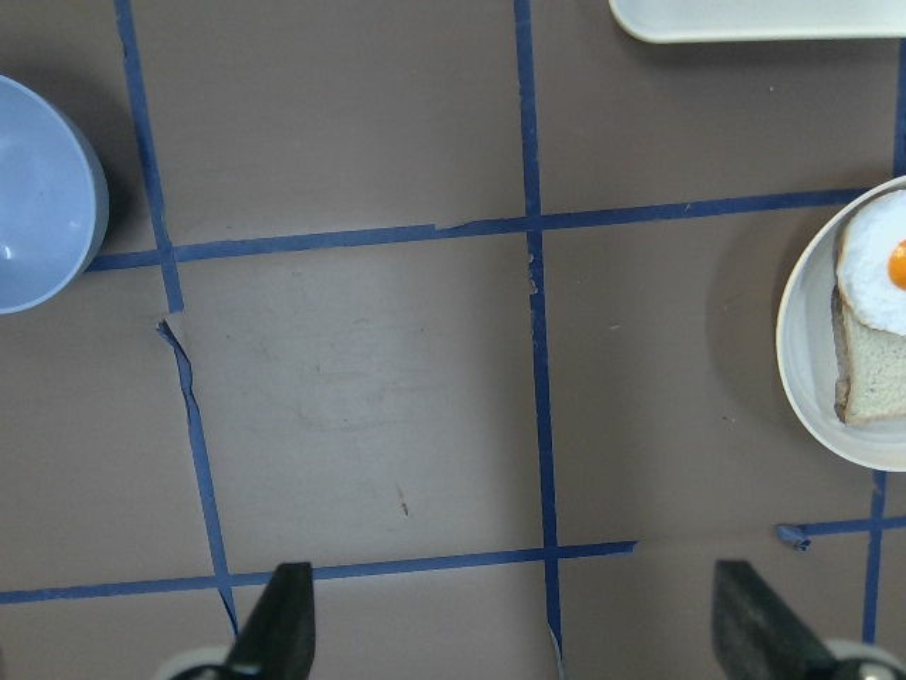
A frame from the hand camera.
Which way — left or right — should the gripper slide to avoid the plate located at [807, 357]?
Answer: left
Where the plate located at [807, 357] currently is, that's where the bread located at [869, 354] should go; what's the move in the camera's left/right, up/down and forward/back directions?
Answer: 37 mm to the left, then 2 mm down, then 8 mm forward
